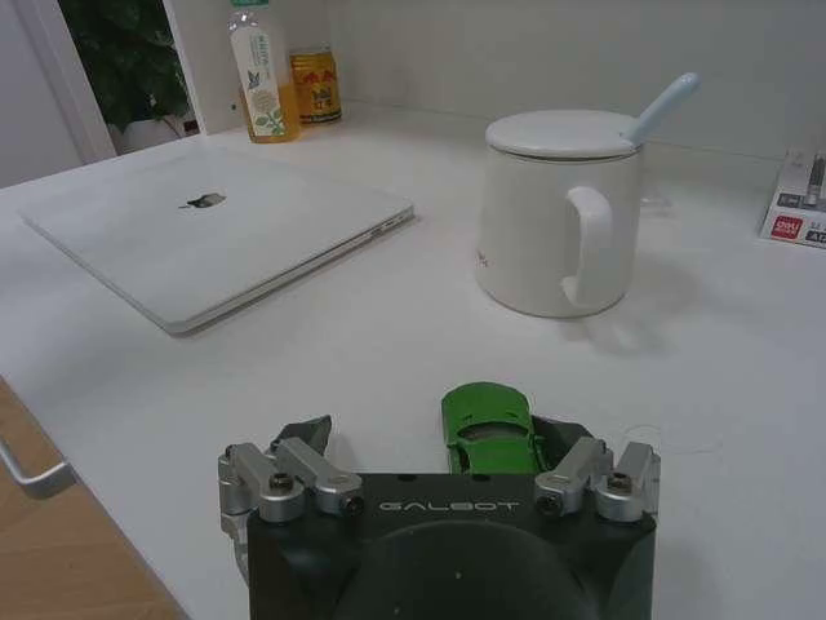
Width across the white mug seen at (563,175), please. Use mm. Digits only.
82
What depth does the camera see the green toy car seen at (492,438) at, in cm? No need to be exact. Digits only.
19
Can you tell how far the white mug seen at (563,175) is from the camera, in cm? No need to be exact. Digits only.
24
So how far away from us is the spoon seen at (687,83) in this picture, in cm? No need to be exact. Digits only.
22
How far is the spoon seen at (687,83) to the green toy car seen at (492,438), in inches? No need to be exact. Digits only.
7
